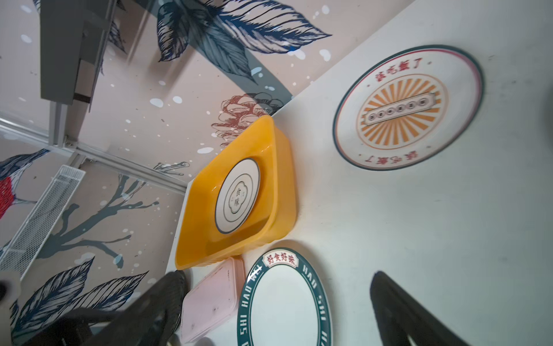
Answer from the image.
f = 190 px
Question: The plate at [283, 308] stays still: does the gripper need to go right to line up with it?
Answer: yes

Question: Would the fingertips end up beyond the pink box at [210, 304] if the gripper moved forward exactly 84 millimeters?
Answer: no

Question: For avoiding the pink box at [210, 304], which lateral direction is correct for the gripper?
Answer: right

